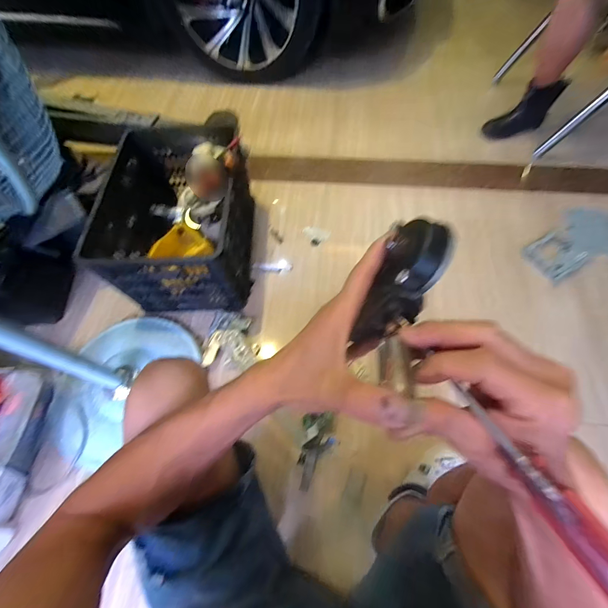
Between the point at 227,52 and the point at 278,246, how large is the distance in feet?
3.45

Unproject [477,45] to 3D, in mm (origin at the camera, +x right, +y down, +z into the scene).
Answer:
(892, -1327, 1492)

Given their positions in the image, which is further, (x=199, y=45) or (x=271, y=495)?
(x=199, y=45)

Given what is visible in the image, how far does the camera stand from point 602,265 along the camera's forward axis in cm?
85.6

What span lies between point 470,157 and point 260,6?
1.02 metres

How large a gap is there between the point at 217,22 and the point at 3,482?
1621 mm

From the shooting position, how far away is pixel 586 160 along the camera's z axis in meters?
1.28

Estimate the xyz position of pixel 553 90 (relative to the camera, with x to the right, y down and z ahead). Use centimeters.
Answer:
(87.9, -75.2, 102.4)

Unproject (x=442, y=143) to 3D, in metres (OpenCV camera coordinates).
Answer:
(0.551, -0.639, 1.153)

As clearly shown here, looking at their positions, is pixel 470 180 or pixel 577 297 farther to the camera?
pixel 470 180

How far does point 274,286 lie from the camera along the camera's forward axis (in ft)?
2.94

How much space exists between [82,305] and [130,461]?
32.64 inches

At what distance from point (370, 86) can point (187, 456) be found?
5.301ft

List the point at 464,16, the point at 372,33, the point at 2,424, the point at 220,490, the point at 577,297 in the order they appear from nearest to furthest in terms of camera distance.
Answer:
the point at 220,490
the point at 2,424
the point at 577,297
the point at 372,33
the point at 464,16

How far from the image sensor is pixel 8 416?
2.005 ft

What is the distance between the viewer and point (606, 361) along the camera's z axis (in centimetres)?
78.8

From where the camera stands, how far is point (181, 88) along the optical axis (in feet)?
4.89

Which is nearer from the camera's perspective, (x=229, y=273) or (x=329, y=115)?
(x=229, y=273)

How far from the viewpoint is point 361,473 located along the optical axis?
2.243ft

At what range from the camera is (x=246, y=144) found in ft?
4.00

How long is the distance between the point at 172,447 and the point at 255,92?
156.7cm

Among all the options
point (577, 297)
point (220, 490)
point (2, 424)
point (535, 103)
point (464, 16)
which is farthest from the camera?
point (464, 16)

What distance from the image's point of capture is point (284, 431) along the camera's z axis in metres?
0.71
